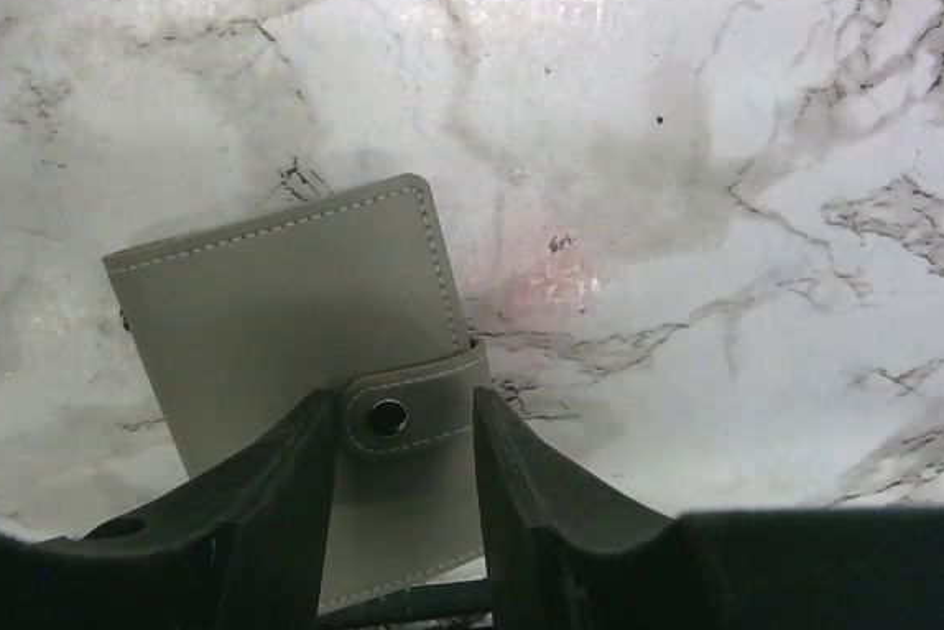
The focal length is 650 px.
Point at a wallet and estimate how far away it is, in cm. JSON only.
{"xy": [324, 293], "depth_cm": 14.9}
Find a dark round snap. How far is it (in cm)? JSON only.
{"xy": [387, 420], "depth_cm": 15.4}
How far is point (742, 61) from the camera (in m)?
0.169
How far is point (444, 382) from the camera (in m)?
0.156
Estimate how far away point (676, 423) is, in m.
0.198
